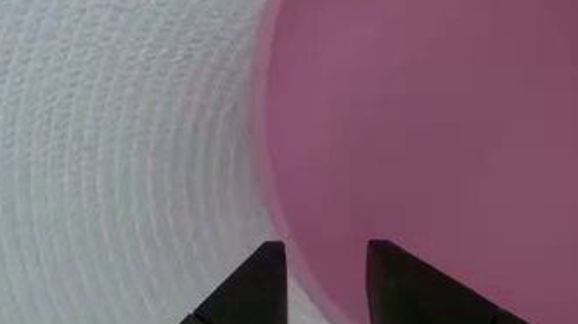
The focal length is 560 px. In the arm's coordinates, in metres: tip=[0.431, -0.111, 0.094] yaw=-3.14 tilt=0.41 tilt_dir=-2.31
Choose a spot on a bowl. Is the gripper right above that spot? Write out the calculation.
Bowl: pixel (518, 87)
Going straight down, the gripper lands at: (228, 206)
Gap right in the image: about 0.088 m
Gap up in the image: about 0.040 m
Image right, in the arm's axes = (cos(yaw), sin(yaw)) = (cos(-3.14), sin(-3.14)) = (-1.000, -0.002)
Image up, in the arm's axes = (-sin(yaw), cos(yaw)) = (0.002, -1.000)
Move = gap right * image right + gap up * image up = 0.088 * (-1.000, -0.002) + 0.040 * (0.002, -1.000) = (-0.088, -0.040) m
New position = tip + move = (0.431, -0.111) + (-0.088, -0.040) = (0.343, -0.151) m
Distance to move = sqrt((-0.088)^2 + (-0.040)^2) = 0.097 m
Lined up (within 0.02 m)? 0.097 >= 0.02, so no
